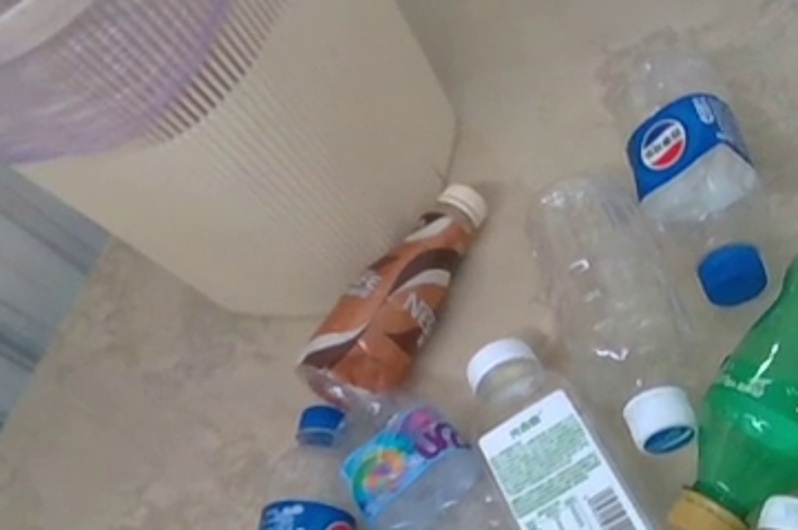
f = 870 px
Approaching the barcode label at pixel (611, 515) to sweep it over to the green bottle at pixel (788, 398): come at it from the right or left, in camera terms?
left
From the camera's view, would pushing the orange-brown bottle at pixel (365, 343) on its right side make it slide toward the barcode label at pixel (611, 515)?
no
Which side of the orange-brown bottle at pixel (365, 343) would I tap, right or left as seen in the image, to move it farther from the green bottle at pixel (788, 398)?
right
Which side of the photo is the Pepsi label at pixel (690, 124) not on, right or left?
left
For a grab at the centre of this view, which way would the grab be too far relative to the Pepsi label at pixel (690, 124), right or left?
left
